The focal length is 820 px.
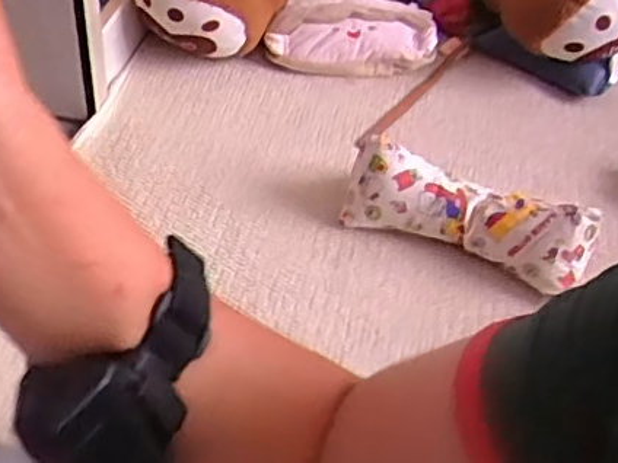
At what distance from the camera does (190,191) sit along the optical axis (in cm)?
113.1

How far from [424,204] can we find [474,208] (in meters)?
0.064

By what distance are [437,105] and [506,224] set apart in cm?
39.9

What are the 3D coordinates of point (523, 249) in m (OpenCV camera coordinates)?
(0.271, 0.023, 1.043)

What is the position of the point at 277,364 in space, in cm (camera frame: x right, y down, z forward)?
(-1.3, 5.4, 33.3)

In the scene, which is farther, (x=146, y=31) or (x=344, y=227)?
(x=146, y=31)

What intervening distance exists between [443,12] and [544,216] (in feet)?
2.208

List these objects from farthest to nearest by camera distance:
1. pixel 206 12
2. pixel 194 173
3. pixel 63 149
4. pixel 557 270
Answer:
pixel 206 12 > pixel 194 173 > pixel 557 270 > pixel 63 149

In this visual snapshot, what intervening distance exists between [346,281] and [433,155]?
38.4 cm

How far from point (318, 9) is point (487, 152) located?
0.407 meters

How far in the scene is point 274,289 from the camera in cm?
100.1

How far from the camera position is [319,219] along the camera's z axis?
1147mm

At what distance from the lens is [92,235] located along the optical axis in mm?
276

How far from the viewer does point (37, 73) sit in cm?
118.2

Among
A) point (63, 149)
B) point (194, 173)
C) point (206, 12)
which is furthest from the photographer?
point (206, 12)

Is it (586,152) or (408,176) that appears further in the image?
(586,152)

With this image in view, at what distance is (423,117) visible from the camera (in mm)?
1370

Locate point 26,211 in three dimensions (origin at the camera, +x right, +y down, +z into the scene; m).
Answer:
(-0.090, -0.006, 0.258)

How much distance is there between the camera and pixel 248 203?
113.2 cm

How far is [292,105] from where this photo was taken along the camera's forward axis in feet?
4.441

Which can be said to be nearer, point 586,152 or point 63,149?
point 63,149

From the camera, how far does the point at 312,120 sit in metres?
1.330

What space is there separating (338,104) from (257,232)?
1.167ft
